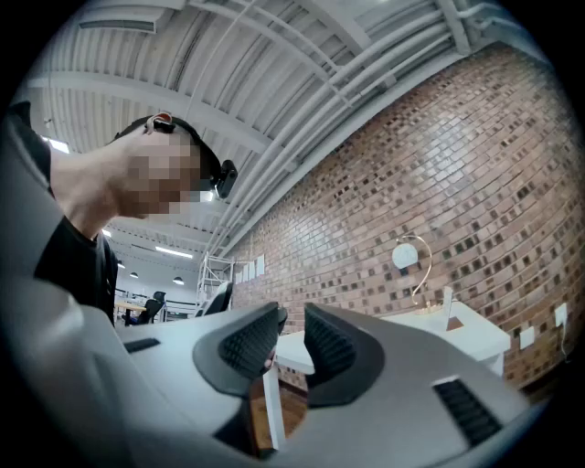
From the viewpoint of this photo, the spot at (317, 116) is 117.1 centimetres away.
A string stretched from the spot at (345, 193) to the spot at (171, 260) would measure 609.5 centimetres.
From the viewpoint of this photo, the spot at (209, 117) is 120.5 centimetres away.
